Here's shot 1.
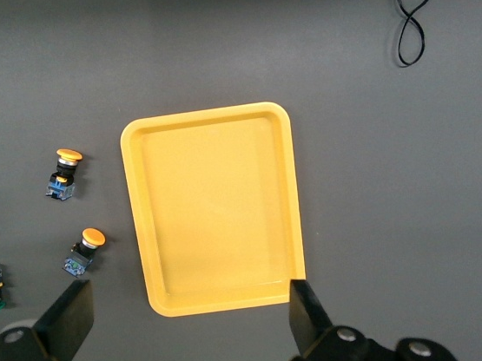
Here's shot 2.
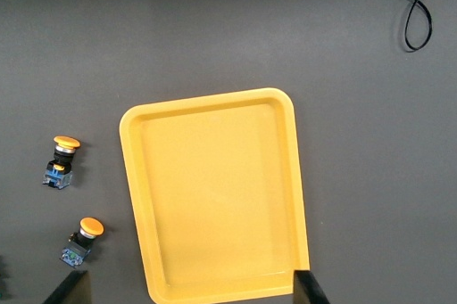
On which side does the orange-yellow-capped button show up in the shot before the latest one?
left
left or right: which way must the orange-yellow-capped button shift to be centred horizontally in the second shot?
right
